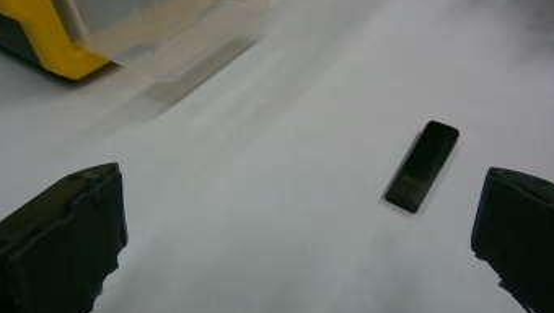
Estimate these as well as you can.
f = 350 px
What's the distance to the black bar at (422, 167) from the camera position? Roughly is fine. approx. 18 centimeters
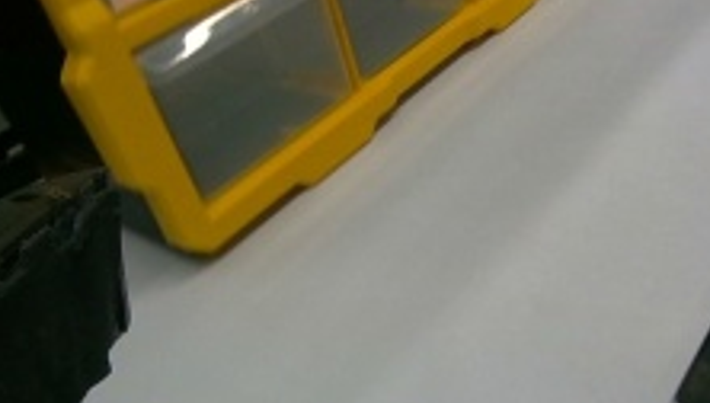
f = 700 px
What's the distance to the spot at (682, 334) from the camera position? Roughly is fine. approx. 23 centimeters
